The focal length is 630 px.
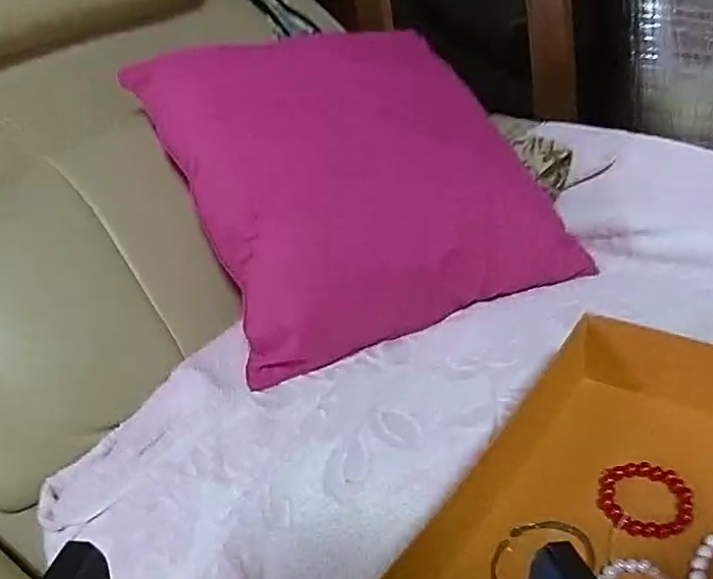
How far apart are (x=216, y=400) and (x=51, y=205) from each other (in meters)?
0.251

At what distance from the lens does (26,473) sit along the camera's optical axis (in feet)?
1.569

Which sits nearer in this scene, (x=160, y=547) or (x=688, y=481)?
(x=688, y=481)

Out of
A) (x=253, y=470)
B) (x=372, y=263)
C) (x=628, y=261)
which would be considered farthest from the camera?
(x=628, y=261)

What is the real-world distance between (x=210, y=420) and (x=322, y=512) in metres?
0.152

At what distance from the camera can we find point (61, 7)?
64.3 cm

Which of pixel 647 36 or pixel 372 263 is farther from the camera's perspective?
pixel 647 36

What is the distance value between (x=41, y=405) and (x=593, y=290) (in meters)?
0.554

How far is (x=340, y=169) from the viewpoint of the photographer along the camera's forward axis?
0.570 meters

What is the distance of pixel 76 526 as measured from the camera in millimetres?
444

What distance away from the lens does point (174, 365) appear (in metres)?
0.558

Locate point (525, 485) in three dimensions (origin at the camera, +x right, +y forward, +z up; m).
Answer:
(0.113, 0.388, -0.127)

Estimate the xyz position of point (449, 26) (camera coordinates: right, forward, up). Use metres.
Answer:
(0.177, 1.086, 0.493)

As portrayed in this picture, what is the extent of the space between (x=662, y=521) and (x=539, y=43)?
2.902ft

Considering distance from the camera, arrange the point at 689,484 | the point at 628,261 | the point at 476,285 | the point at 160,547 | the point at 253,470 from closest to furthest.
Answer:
the point at 689,484 < the point at 160,547 < the point at 253,470 < the point at 476,285 < the point at 628,261

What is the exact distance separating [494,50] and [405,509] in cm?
90.8

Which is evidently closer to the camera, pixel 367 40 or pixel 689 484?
pixel 689 484

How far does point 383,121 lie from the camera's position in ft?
2.025

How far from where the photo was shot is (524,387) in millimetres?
491

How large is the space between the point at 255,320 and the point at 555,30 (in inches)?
30.28

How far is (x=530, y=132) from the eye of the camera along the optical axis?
894mm

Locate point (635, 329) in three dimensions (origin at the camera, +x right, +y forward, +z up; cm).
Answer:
(20.3, 42.2, -2.3)

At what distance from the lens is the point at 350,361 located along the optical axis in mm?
557
